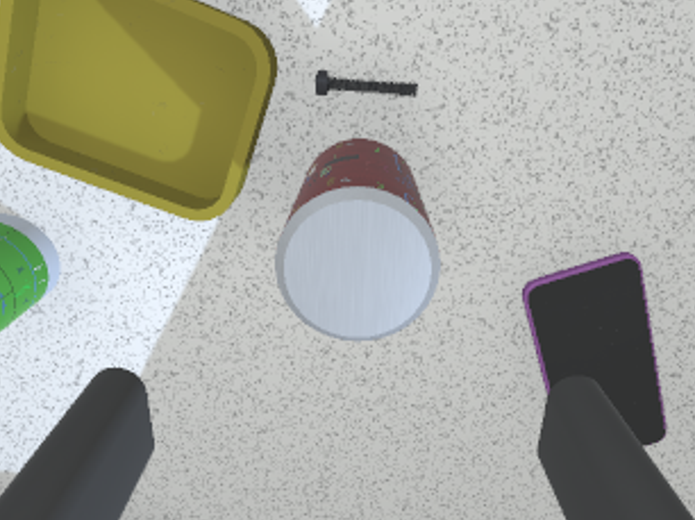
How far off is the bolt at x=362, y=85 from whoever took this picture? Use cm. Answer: 30.8 centimetres
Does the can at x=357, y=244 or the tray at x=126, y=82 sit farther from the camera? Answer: the tray
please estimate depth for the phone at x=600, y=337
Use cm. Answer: 35.7 centimetres
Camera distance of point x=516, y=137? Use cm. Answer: 32.3 centimetres
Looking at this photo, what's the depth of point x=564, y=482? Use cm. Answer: 9.7 centimetres
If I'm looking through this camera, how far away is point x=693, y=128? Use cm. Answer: 31.9 centimetres
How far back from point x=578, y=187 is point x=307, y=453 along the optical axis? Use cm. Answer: 7.3 centimetres
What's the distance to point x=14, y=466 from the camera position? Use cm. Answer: 41.7 centimetres
